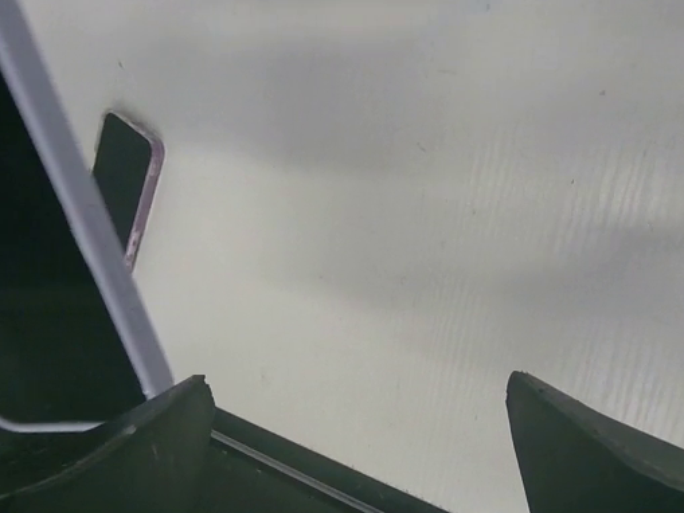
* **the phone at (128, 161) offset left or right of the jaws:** Left: 196 mm
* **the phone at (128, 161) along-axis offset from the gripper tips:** 299 mm
